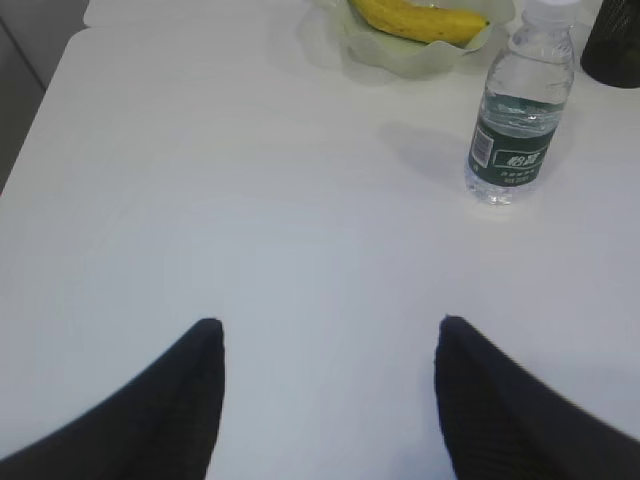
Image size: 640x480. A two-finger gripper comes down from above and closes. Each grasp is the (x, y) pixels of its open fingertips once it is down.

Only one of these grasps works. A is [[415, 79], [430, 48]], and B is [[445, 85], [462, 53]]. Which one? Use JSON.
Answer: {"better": "A", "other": "off_balance"}

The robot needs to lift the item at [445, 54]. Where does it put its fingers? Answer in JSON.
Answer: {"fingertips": [[383, 80], [402, 51]]}

